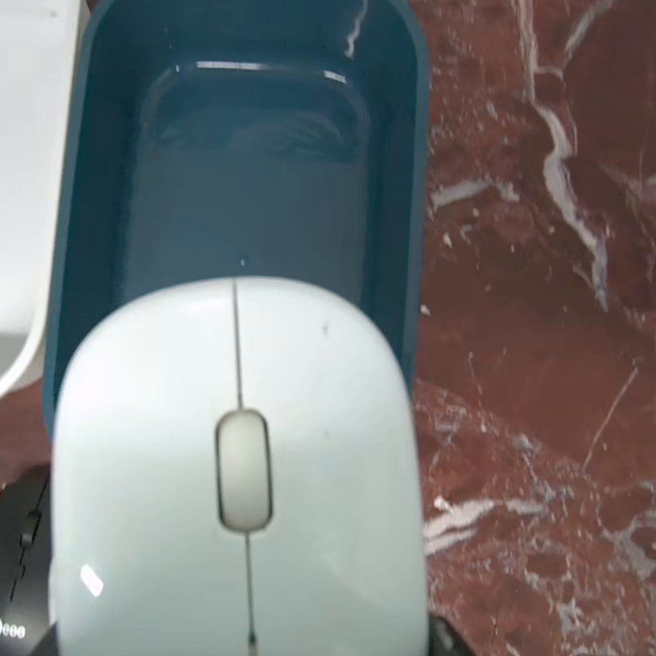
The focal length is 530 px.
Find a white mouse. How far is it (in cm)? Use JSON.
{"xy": [237, 577], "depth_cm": 7.8}
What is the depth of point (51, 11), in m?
0.32
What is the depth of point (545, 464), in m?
0.29
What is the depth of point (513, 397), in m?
0.30
